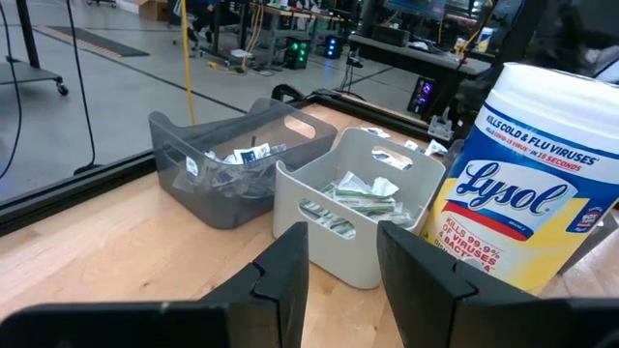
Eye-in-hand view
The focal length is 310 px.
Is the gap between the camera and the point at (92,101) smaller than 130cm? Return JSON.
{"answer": false}

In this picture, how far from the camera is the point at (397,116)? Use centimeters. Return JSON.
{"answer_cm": 77.7}

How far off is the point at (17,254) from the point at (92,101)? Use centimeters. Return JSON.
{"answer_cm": 246.0}

